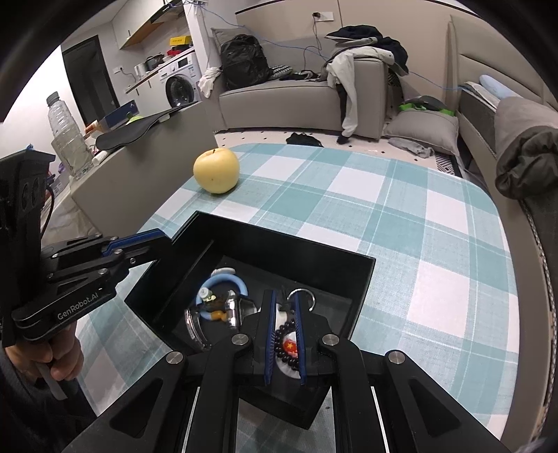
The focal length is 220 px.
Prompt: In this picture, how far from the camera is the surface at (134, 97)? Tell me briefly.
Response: Looks like 74.5 inches.

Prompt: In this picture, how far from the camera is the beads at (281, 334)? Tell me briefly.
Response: Looks like 6.9 inches.

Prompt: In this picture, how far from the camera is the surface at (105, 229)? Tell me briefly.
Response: Looks like 12.2 inches.

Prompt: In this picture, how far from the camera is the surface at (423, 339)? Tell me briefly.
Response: Looks like 6.1 inches.

